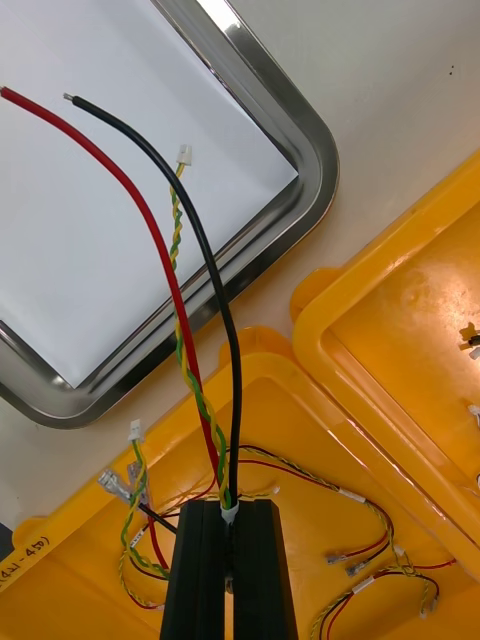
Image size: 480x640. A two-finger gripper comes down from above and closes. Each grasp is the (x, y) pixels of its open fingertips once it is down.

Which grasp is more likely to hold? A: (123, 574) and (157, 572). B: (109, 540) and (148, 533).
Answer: B

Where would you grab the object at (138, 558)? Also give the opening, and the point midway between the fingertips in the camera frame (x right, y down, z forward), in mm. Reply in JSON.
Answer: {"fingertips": [[112, 541], [147, 538]], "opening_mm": 30, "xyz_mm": [-84, 181, 323]}

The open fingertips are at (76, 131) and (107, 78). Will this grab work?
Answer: No

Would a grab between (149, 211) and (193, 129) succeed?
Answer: Yes

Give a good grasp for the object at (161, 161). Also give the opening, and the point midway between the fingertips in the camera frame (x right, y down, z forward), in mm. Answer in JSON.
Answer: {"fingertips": [[135, 183], [172, 124]], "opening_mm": 34, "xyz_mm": [-39, -82, 196]}

